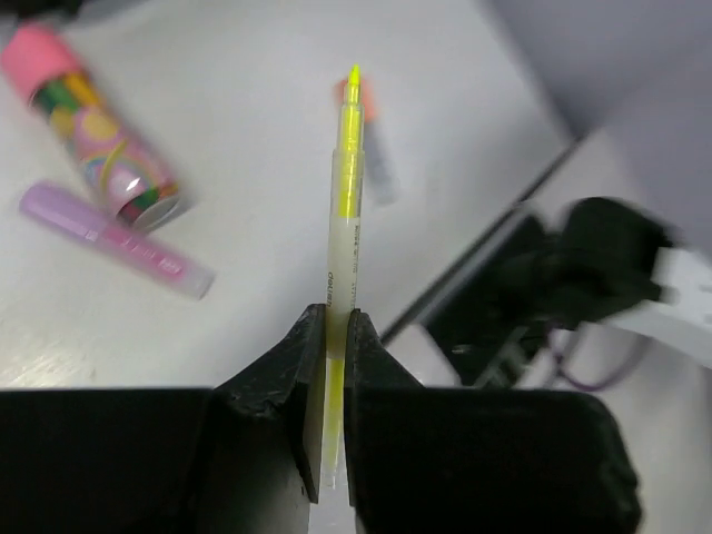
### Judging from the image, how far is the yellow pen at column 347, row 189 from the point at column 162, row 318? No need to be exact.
~21 centimeters.

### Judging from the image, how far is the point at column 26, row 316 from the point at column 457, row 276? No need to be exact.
~33 centimeters.

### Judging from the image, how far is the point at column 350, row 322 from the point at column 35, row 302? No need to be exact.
~23 centimeters.

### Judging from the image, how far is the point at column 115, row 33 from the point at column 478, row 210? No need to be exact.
~35 centimeters.

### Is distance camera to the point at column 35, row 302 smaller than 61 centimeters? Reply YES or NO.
YES.

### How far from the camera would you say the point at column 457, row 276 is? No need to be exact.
~41 centimeters.

